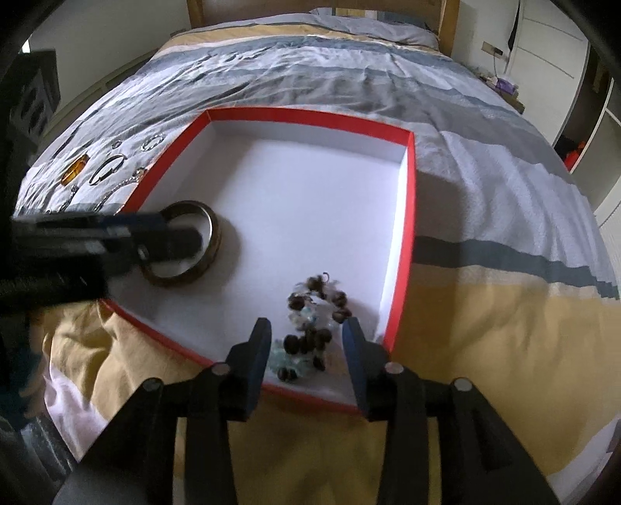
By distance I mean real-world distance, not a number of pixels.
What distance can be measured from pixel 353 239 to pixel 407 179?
5.9 cm

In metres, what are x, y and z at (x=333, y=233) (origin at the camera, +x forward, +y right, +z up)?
(0.168, 0.018, 0.020)

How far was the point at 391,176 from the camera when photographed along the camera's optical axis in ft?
0.63

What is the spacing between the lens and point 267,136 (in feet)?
0.70

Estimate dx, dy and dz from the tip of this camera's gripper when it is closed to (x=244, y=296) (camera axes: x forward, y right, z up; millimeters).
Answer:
(21, -42, 14)

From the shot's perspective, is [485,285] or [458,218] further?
[458,218]

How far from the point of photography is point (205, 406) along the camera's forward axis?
0.06 metres

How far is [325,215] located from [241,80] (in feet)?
1.32

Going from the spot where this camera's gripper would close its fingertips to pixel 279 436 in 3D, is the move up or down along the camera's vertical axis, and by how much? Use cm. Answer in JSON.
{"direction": "down", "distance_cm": 5.7}

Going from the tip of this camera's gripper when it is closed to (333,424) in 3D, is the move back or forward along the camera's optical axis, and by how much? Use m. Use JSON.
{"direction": "back", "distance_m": 0.023}

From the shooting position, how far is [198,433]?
45mm

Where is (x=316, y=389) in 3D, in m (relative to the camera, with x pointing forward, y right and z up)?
(0.118, 0.005, -0.071)

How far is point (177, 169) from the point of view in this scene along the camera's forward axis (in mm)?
191

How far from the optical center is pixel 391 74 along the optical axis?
0.36 m

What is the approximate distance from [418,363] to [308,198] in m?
0.14

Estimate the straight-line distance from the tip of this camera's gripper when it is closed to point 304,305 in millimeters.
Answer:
14

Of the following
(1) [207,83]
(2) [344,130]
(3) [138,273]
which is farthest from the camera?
(1) [207,83]

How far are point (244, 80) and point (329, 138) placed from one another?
318 millimetres

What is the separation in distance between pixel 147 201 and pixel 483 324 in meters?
0.28

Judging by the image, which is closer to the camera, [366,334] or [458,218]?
[366,334]

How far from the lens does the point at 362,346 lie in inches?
3.57

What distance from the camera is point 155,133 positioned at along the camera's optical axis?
0.27 m

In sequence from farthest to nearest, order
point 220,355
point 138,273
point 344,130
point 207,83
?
point 207,83 → point 344,130 → point 138,273 → point 220,355

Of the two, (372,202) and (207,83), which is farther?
(207,83)

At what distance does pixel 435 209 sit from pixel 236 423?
207 mm

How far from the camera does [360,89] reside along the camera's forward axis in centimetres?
29.9

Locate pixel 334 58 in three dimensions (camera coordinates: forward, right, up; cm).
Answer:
(44.1, 7.1, 52.0)
